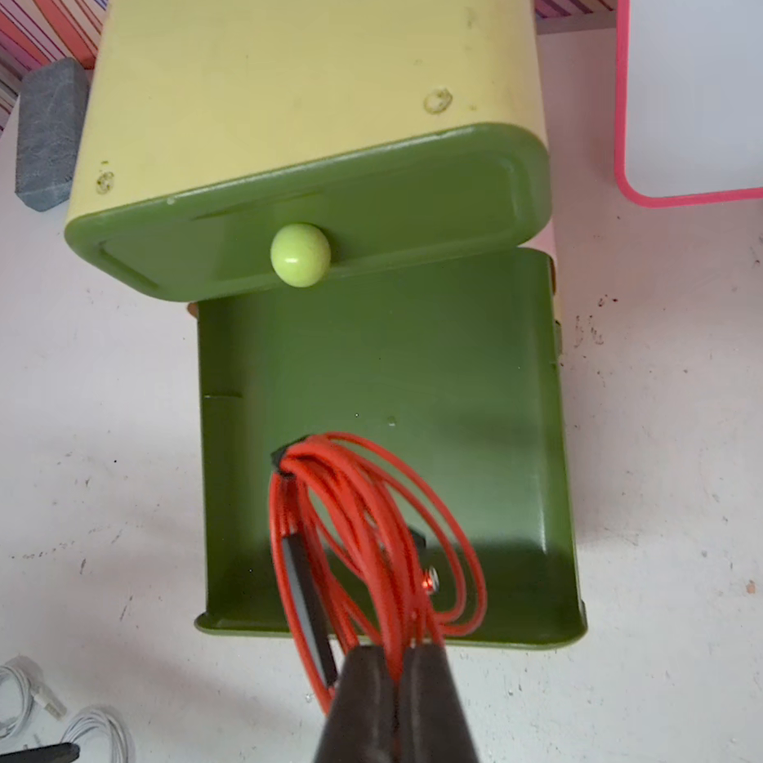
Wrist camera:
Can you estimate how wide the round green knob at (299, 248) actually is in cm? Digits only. 2.3
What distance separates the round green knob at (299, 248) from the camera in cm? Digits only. 21.7
